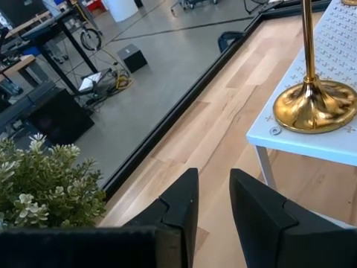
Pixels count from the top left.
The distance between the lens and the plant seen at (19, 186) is 0.27 meters.
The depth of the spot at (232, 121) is 0.46 meters.
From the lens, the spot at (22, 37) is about 2.74 meters away.
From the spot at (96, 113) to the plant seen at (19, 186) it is 2.90 meters.
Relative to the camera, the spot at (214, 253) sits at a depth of 0.30 meters.
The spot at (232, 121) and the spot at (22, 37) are 3.09 meters apart.
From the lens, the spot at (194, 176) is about 0.10 meters away.
